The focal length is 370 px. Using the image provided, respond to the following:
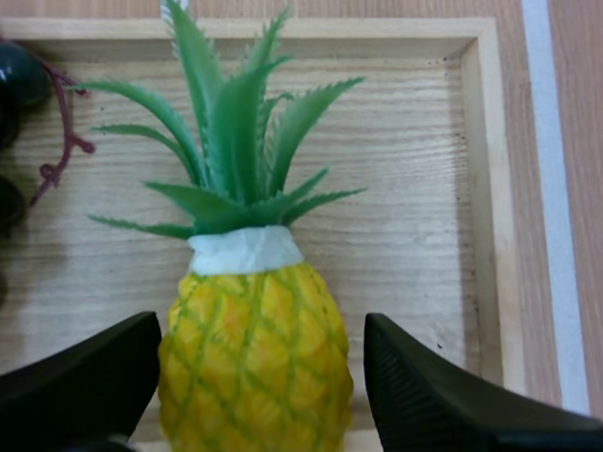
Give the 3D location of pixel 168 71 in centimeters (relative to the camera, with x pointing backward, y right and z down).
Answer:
(-14.9, -5.6, -6.5)

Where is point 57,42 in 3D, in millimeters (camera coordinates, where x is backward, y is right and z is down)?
(-135, -92, -69)

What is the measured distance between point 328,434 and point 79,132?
0.470ft

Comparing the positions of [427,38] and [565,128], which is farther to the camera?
[565,128]

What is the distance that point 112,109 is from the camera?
0.15 metres

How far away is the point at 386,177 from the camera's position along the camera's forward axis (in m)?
0.15

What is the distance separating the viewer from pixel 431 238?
0.15m

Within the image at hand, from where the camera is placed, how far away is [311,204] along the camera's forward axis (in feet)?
0.36

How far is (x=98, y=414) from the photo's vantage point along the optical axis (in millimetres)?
83

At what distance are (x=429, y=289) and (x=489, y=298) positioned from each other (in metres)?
0.02

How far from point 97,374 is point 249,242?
46mm

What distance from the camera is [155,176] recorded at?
14.7cm

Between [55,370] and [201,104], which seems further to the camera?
[201,104]

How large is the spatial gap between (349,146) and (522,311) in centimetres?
10.3

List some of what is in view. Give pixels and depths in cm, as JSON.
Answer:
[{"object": "tray", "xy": [405, 188], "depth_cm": 15.1}, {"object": "grapes", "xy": [19, 76], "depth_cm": 12.5}, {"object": "yellow pineapple", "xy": [255, 349], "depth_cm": 8.9}]

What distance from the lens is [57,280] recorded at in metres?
0.14

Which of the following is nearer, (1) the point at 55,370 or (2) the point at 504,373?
(1) the point at 55,370

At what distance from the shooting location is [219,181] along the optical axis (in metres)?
0.10
